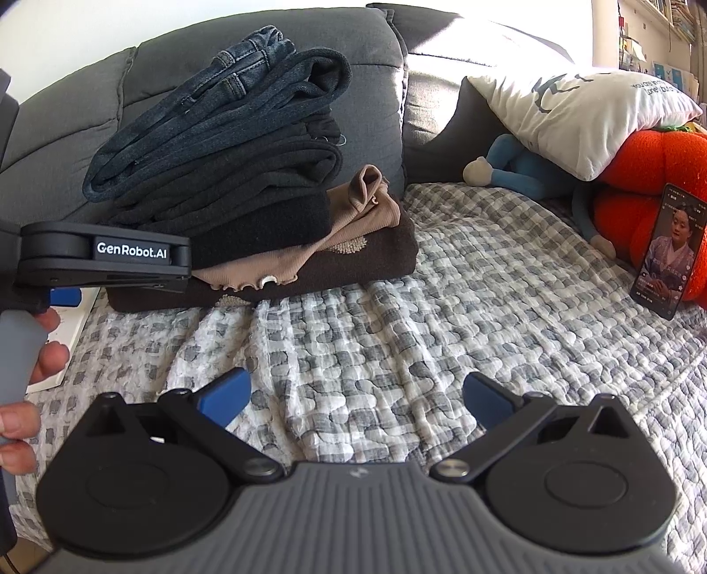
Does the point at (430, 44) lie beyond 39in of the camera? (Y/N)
N
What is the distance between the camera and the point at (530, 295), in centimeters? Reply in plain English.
The point at (530, 295) has a depth from the camera of 33.8cm.
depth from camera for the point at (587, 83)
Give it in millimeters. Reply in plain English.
In camera coordinates, the point at (587, 83) has a depth of 368mm.
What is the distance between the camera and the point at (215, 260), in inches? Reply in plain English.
The point at (215, 260) sits 12.0in from the camera.
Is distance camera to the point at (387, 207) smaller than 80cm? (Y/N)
Y
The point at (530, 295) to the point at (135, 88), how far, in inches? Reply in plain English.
The vector from the point at (530, 295) to the point at (135, 88) has a length of 30.5in.
